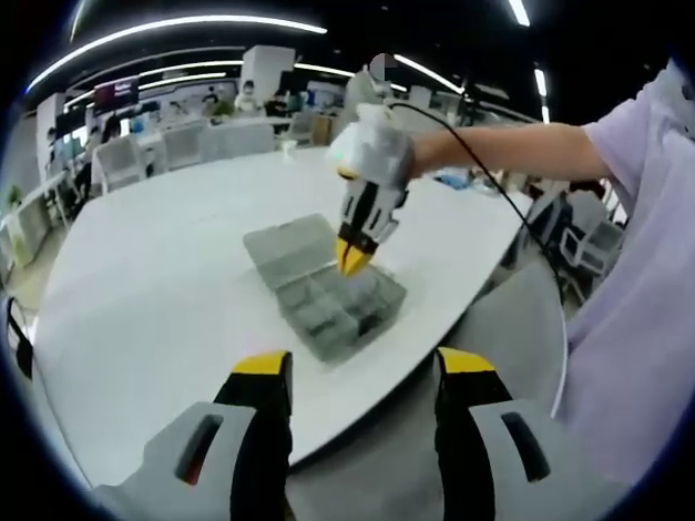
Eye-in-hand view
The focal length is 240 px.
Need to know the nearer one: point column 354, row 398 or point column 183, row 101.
Point column 354, row 398.
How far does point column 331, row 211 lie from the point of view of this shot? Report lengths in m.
Approximately 0.645 m.
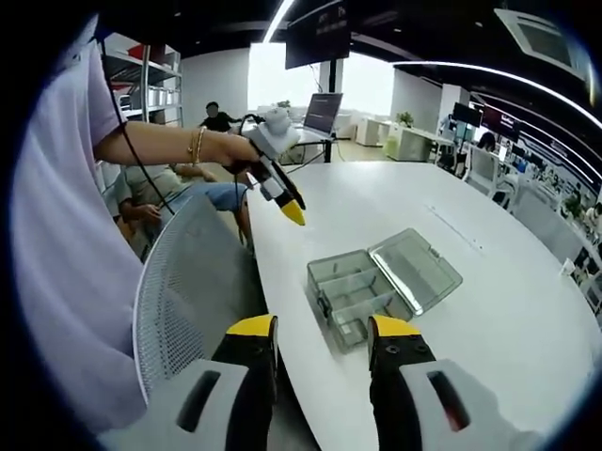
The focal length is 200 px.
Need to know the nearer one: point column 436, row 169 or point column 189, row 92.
Point column 436, row 169.
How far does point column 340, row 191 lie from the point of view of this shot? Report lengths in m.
Approximately 0.679 m.
